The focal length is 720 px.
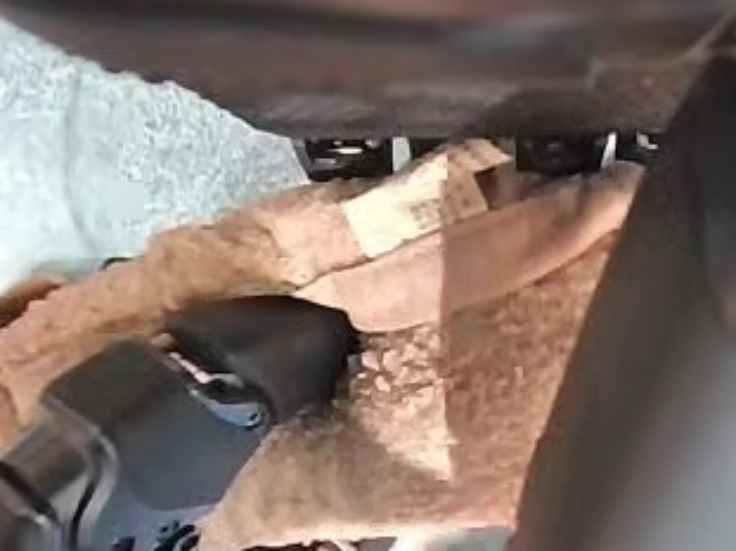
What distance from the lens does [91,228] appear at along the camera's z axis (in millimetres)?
708

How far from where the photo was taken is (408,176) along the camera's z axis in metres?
0.113

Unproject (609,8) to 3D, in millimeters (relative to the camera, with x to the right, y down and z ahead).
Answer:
(18, -20, 53)

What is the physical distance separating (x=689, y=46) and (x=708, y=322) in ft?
0.074

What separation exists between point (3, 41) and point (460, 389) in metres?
0.595

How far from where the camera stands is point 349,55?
0.205 feet

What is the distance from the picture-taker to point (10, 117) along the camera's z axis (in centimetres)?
63.5

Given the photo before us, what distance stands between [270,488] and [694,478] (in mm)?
86

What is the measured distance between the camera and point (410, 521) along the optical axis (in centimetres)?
11.9

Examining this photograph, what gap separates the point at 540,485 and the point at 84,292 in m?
0.094

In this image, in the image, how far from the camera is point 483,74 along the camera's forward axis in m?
0.064

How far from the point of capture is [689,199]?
0.054m

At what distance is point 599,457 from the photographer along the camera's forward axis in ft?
0.208

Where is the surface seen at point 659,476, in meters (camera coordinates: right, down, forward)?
(0.025, 0.017, 0.057)

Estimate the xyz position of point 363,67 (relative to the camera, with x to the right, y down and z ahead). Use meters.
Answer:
(0.000, -0.018, 0.064)

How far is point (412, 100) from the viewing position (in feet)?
0.248
